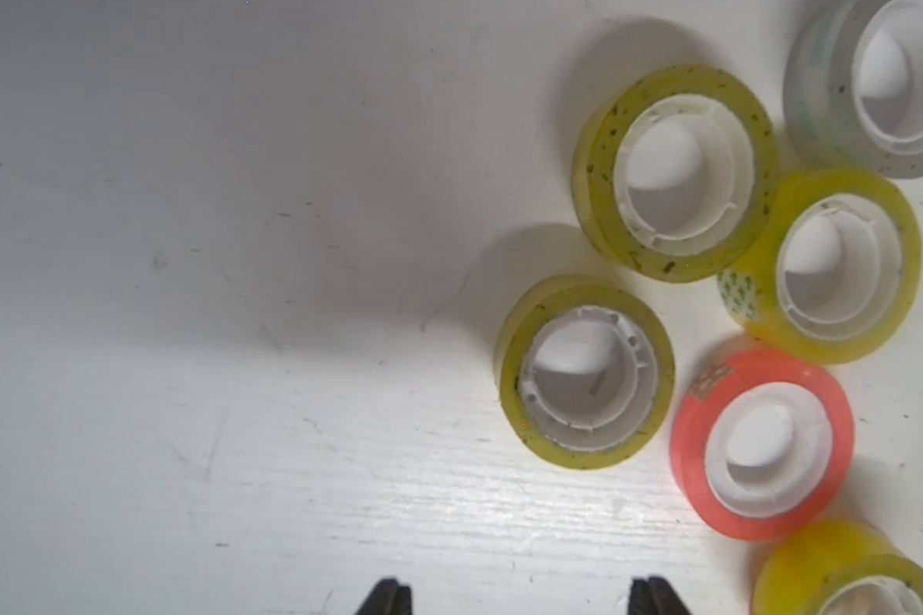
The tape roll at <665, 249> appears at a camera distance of 5.2 inches.
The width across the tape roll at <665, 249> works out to 2.0 inches.
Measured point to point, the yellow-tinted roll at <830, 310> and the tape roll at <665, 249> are 2.2 inches apart.
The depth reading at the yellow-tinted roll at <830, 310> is 5.8 inches.
